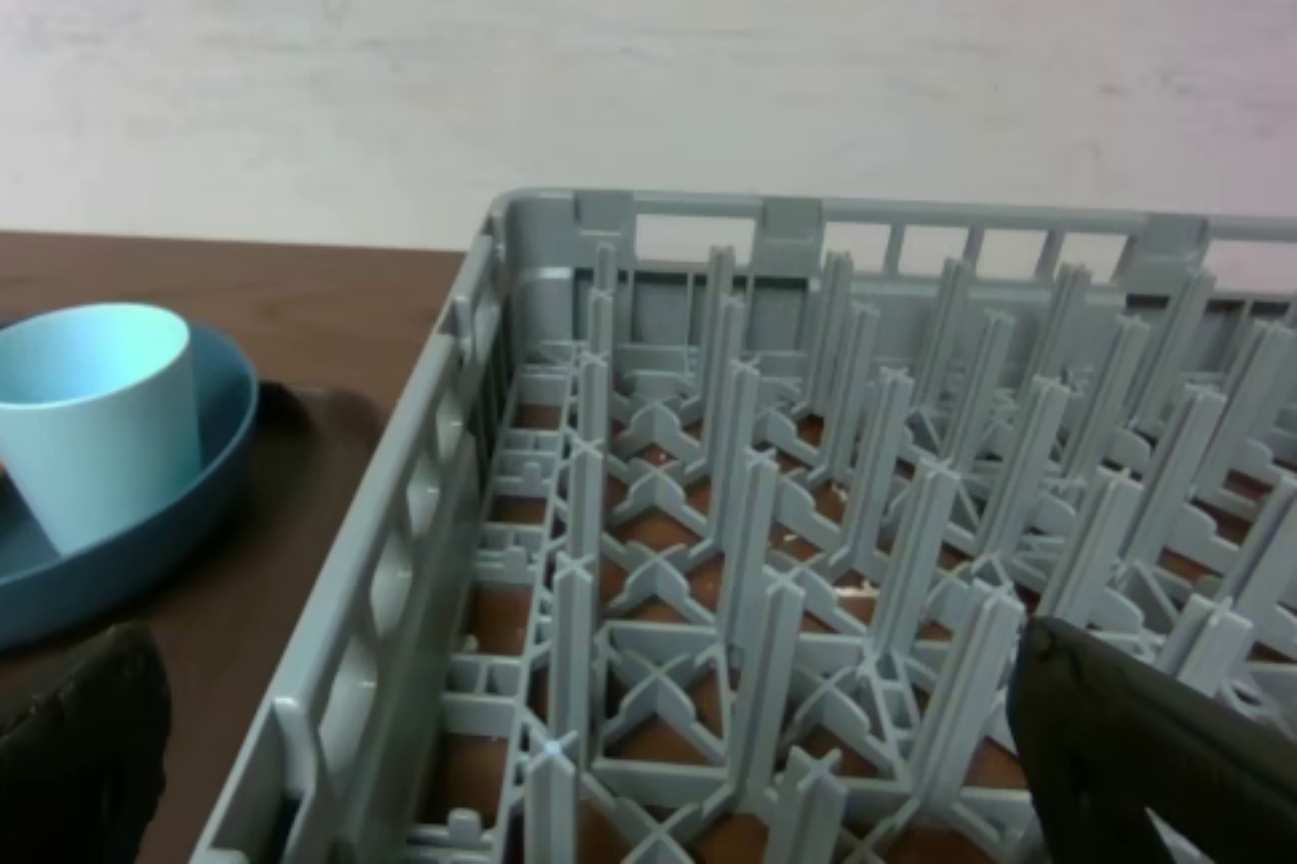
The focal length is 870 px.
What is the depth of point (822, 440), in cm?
40.5
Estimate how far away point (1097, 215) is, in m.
0.42
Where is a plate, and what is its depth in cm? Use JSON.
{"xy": [4, 597], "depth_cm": 27.7}
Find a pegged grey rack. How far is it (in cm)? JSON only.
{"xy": [878, 493], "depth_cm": 33.6}
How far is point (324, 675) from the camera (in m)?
0.18
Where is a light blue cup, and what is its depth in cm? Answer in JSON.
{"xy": [81, 474], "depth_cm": 29.6}
